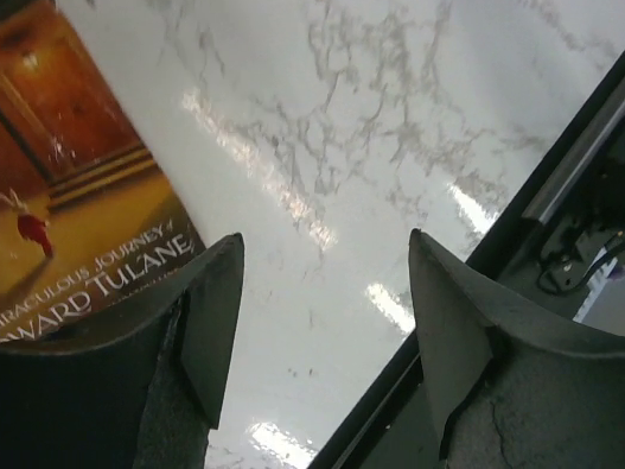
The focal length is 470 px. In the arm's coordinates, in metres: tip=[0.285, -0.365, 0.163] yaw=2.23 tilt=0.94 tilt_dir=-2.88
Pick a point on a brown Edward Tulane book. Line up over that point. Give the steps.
Brown Edward Tulane book: pixel (67, 220)
Spot straight below the gripper: (220, 210)
Error right in the image ≈ -0.077 m
Error up in the image ≈ 0.002 m
Image right, in the arm's axes = (cos(yaw), sin(yaw)) = (cos(2.23), sin(2.23)) = (-0.612, 0.790)
Image up, in the arm's axes = (-sin(yaw), cos(yaw)) = (-0.790, -0.612)
Move = error right * image right + error up * image up = -0.077 * (-0.612, 0.790) + 0.002 * (-0.790, -0.612) = (0.046, -0.062) m
Goal = tip + move = (0.285, -0.365) + (0.046, -0.062) = (0.331, -0.427) m
Distance to move = sqrt(0.046^2 + (-0.062)^2) = 0.077 m
Lined up before the move (within 0.02 m)? 0.077 >= 0.02, so no
